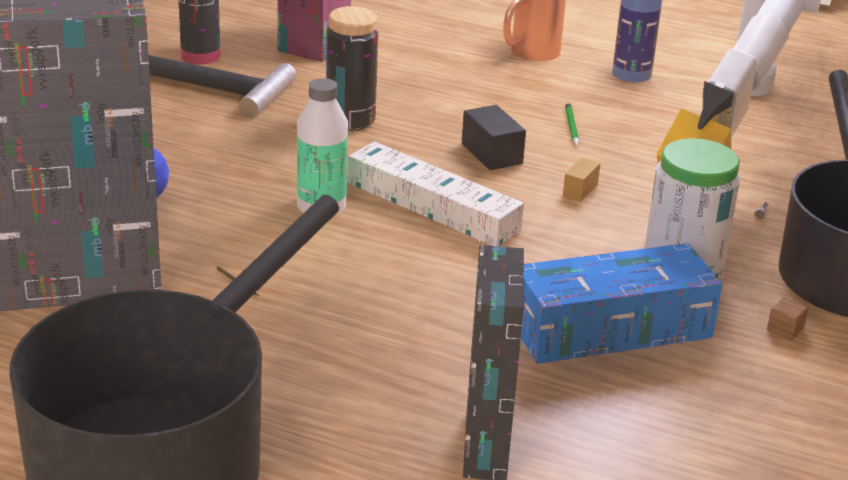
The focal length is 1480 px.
The depth of the mug @ <535, 28> is 2.0 metres.
The depth of the bottle @ <322, 147> is 1.6 metres.
The distance from the bottle @ <322, 147> to the box @ <494, 362> is 0.5 metres.
The camera's distance to the box @ <494, 362> comes out to 1.2 metres.
From where the picture was taken, pixel <165, 88> is about 1.9 metres away.
Measured from the camera, the farther of pixel <601, 222> and pixel <32, 471> is pixel <601, 222>.
The camera sees pixel <490, 426> at a depth of 1.2 metres.
The segment joining pixel <601, 222> and the mug @ <535, 28> has a length of 0.4 metres.
